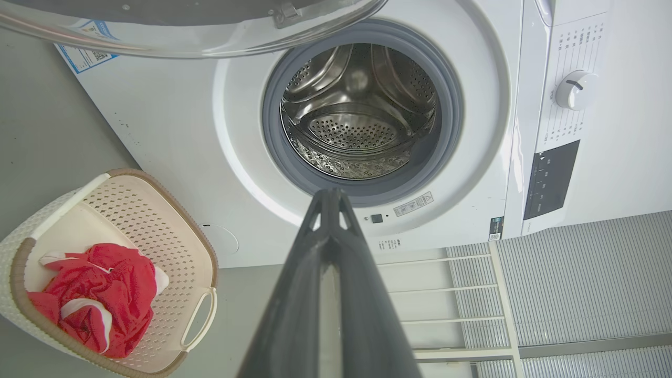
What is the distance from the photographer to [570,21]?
1.107 feet

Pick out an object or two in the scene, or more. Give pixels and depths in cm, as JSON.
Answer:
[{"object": "control dial", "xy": [575, 90], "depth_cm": 37.6}]

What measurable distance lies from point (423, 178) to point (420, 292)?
1.69 metres

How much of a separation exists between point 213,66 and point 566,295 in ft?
7.22

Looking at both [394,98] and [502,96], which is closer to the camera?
[502,96]

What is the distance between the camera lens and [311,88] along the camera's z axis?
81.1 cm

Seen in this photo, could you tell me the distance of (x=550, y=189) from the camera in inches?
19.14

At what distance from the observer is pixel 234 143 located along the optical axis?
504 mm

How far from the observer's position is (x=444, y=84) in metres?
0.41

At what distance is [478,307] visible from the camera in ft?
5.65

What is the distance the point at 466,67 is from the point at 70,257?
685 millimetres

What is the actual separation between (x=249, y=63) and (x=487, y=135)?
0.42m

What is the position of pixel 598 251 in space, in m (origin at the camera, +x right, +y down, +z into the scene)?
(1.649, 0.433, 1.522)

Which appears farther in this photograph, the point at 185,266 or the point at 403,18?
the point at 185,266

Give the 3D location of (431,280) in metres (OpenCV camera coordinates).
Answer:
(0.722, 0.731, 1.894)

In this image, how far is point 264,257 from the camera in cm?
66.7

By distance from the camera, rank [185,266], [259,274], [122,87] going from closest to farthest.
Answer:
[122,87], [185,266], [259,274]

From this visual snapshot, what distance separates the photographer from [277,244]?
0.63 meters
